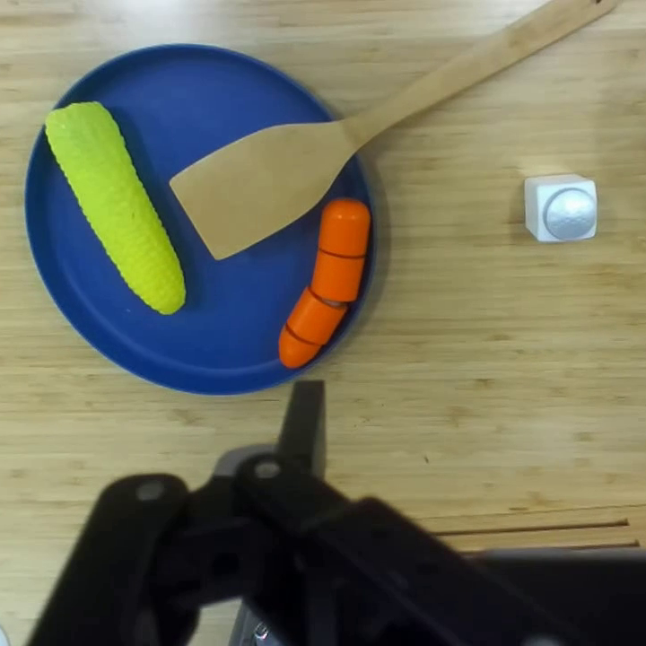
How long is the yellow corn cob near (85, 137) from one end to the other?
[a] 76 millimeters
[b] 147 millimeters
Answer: b
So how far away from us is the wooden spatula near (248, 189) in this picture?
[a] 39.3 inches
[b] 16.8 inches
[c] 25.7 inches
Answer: b
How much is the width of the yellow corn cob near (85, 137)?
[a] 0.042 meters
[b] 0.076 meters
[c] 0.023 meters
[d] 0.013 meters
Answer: a
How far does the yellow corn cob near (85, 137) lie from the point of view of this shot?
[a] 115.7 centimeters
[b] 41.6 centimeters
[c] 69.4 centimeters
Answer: b
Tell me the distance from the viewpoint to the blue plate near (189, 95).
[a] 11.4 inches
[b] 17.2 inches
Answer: b
